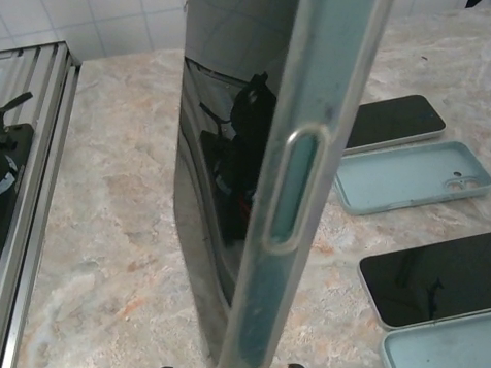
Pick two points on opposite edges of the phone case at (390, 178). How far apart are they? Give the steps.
Physical span: about 15.0 cm
Endpoints: (336, 188), (481, 164)
Apparent span = sqrt((481 - 336)^2 + (188 - 164)^2) = 147 px
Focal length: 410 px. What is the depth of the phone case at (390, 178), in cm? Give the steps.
Distance = focal length * physical span / apparent span = 410 * 15.0 / 147 = 41.8 cm
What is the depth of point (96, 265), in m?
0.392
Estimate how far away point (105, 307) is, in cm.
36.4
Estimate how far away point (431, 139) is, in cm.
44.7
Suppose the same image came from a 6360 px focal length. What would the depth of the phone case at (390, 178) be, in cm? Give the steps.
Distance = focal length * physical span / apparent span = 6360 * 15.0 / 147 = 649.0 cm
